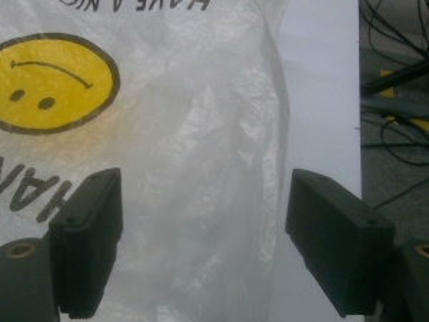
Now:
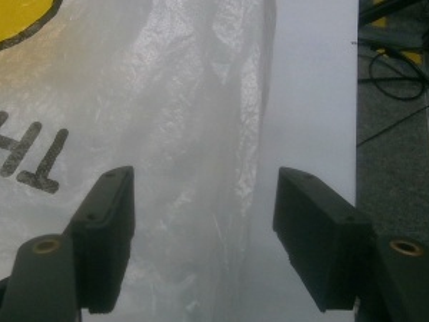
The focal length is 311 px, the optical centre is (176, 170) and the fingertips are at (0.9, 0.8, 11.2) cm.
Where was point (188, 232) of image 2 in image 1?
[218, 290]
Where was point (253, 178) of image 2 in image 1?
[273, 247]
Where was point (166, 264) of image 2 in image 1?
[199, 316]
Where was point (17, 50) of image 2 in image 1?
[80, 131]
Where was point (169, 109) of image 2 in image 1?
[204, 186]
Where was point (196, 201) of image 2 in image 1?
[225, 263]
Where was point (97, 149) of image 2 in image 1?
[146, 217]
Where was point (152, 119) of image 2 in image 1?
[190, 194]
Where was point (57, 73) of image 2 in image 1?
[113, 152]
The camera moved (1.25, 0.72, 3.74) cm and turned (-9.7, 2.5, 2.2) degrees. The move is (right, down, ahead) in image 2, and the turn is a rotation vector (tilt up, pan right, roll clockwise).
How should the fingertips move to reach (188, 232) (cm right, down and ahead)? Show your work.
Match in image 1: (218, 290)
Lens distortion: small
Without the rotation = (218, 290) rotated by (9.7, -2.5, -2.2) degrees = (206, 231)
Shift in x = 206 - 188 = 18 px
Pixels from centre = 206 - 176 = 30 px
Depth = (focal length * move right - pixels from centre * move ahead) / shift = (311 * 1.25 - 30 * 3.74) / 18 = (388.75 - 112.2) / 18 = 276.55 / 18 = 15.4 cm
Right of the camera = (x - centre x) * depth / focal length = (188 - 176) * 15.4 / 311 = 0.6 cm
Down from the camera = (y - centre y) * depth / focal length = (232 - 170) * 15.4 / 311 = 3.1 cm
From the fingertips = (right, down, depth) - fingertips = (0.6, 3.1, 15.4) - (0.9, 0.8, 11.2) = (-0.3, 2.3, 4.2) cm
Between the fingers? no
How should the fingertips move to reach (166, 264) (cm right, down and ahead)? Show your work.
Match in image 1: (199, 316)
Lens distortion: small
Without the rotation = (199, 316) rotated by (9.7, -2.5, -2.2) degrees = (189, 255)
Shift in x = 189 - 166 = 23 px
Pixels from centre = 189 - 176 = 13 px
Depth = (focal length * move right - pixels from centre * move ahead) / shift = (311 * 1.25 - 13 * 3.74) / 23 = (388.75 - 48.62) / 23 = 340.13 / 23 = 14.8 cm
Right of the camera = (x - centre x) * depth / focal length = (166 - 176) * 14.8 / 311 = -0.5 cm
Down from the camera = (y - centre y) * depth / focal length = (264 - 170) * 14.8 / 311 = 4.5 cm
From the fingertips = (right, down, depth) - fingertips = (-0.5, 4.5, 14.8) - (0.9, 0.8, 11.2) = (-1.4, 3.7, 3.6) cm
Between the fingers? no
